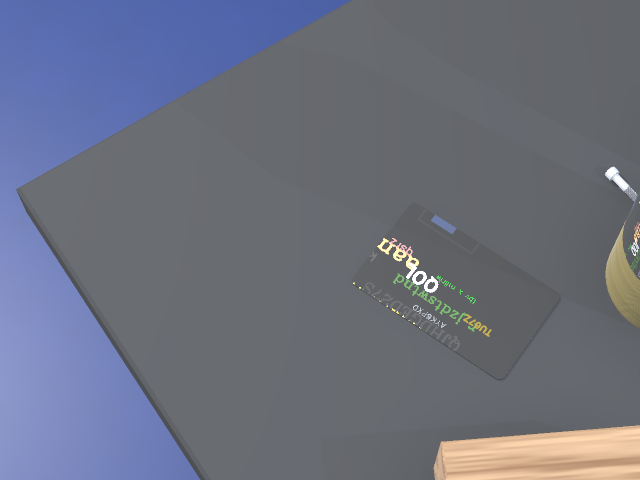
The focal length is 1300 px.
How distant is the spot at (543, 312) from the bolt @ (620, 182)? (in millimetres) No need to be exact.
roughly 80 millimeters
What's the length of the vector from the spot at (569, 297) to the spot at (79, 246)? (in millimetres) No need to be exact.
238 millimeters or so.
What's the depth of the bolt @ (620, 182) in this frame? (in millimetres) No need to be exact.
About 640 millimeters from the camera.
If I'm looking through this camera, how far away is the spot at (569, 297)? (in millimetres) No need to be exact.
Looks like 619 millimeters.
